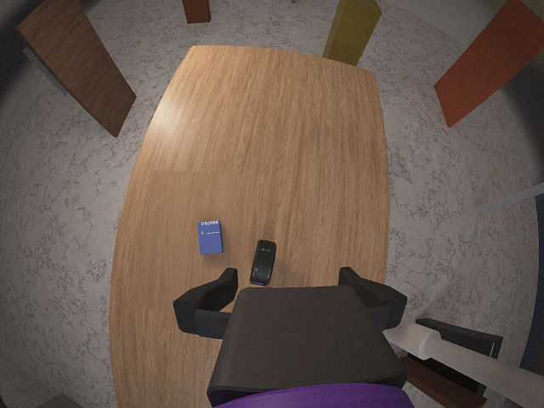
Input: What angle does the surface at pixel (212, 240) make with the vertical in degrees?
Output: 90
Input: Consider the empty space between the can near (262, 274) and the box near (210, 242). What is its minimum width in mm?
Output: 65
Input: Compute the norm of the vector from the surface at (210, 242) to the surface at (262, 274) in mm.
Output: 134
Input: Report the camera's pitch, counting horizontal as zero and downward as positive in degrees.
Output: 76
